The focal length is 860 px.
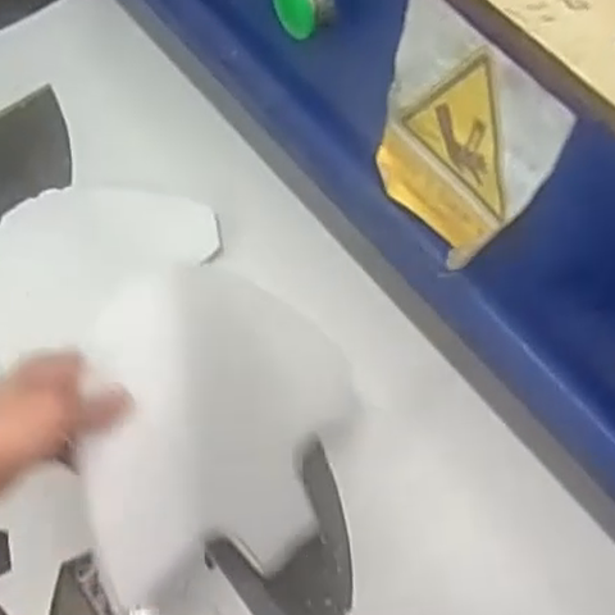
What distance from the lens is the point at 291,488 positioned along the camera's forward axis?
0.608 meters

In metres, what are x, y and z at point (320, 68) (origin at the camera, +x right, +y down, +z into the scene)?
(0.010, -0.172, 0.631)

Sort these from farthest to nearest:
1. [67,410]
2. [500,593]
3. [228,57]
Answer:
[228,57] > [500,593] > [67,410]

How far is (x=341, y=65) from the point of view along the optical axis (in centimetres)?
60.6

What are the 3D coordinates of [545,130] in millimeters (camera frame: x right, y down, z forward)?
(128, -95, 471)

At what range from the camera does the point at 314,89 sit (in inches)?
25.56

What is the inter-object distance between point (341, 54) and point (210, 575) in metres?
0.395

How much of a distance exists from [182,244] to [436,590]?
350 mm

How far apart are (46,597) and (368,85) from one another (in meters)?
0.426

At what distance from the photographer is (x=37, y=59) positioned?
865mm

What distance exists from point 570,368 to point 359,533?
0.666ft

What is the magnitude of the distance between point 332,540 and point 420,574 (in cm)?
7.2

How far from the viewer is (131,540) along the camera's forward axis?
0.523m

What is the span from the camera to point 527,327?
1.903 feet

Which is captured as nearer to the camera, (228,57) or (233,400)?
(233,400)

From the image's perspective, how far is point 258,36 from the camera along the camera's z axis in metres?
0.690

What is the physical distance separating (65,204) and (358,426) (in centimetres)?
33.0

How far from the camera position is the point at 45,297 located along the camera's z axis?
726mm

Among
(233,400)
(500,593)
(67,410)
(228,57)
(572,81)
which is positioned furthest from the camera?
(228,57)

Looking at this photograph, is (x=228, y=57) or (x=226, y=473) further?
(x=228, y=57)

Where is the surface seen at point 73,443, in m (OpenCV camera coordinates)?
(-0.144, 0.084, 0.521)

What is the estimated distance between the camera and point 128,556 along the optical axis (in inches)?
20.50

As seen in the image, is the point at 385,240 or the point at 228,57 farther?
the point at 228,57
